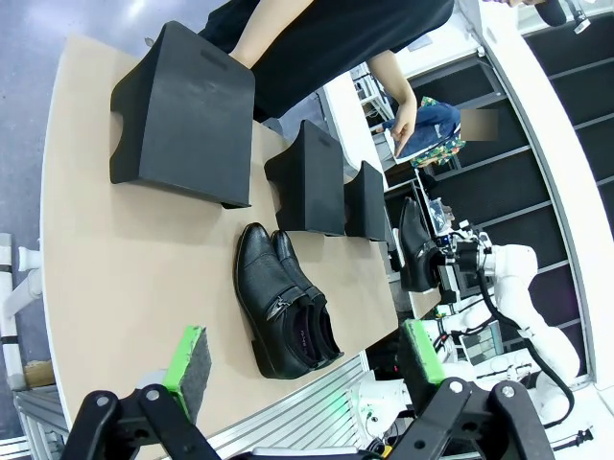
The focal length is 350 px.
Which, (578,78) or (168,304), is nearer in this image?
(168,304)

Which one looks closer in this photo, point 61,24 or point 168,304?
point 168,304

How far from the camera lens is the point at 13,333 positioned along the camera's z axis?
89.3 centimetres

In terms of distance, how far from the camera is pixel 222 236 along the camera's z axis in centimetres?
56.4

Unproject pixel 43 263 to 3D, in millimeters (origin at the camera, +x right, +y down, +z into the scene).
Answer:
(-275, 29, 290)

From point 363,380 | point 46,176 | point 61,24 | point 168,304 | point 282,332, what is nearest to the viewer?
point 46,176

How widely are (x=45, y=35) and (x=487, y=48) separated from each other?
5.49m

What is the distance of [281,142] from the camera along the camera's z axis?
0.87m

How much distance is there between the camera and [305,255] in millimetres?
799

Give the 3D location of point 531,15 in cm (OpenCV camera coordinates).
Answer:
(350.9, -343.5, 381.5)

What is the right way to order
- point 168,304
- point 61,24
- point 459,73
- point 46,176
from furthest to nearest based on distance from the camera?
point 459,73
point 61,24
point 168,304
point 46,176

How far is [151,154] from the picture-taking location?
386mm

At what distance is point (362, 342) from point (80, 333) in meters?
0.77

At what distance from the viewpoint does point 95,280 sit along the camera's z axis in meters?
0.34

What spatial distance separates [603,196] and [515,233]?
1.46 m

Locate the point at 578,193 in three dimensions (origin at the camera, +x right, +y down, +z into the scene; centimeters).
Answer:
(360.5, -56.0, 357.5)

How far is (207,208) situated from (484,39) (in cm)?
552.6

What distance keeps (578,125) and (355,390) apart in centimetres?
499.7

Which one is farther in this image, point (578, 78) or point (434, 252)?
point (578, 78)

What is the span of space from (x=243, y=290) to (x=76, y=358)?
295mm

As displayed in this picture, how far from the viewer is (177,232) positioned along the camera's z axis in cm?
48.0

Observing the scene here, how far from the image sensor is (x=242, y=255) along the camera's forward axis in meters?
0.57

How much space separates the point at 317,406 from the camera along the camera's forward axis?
88.4cm
